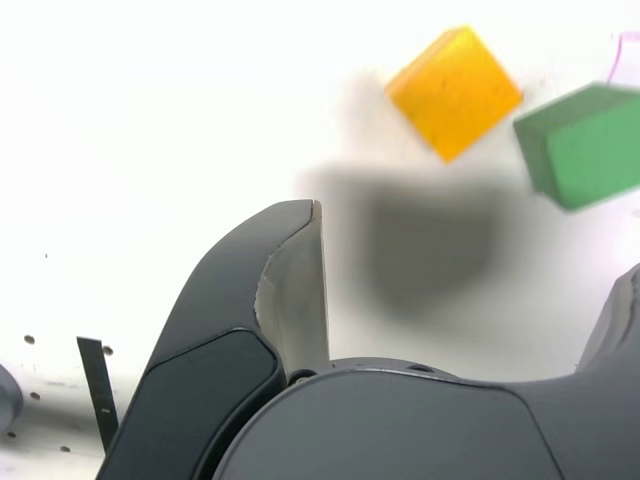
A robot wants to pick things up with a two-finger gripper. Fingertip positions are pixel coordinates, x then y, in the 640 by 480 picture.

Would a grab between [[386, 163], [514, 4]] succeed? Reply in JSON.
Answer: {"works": true}

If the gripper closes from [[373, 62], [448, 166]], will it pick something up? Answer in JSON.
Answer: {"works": true}

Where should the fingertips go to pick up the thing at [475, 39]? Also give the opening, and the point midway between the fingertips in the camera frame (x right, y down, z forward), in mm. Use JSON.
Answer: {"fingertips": [[393, 135], [499, 40]], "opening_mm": 63, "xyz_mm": [61, -73, 189]}

